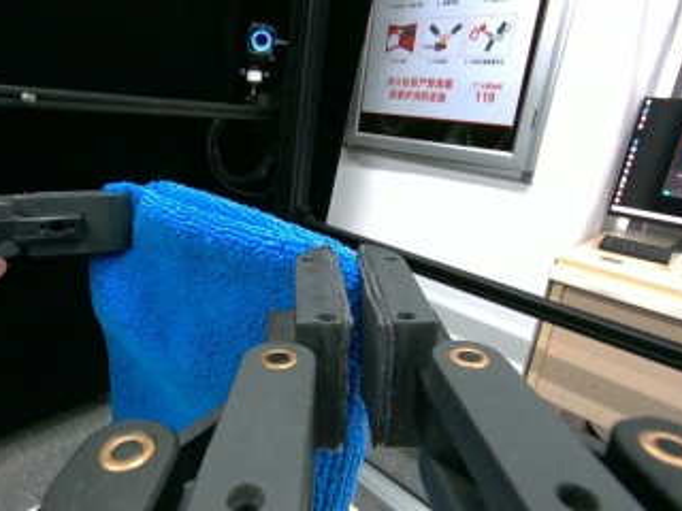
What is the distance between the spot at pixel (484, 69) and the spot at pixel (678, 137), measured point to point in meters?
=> 0.61
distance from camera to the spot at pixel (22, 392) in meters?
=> 1.25
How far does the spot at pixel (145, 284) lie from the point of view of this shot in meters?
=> 0.18
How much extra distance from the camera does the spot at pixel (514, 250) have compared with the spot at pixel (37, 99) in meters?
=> 0.41
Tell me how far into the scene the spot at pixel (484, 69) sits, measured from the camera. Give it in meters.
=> 1.24
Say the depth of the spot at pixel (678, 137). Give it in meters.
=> 1.37
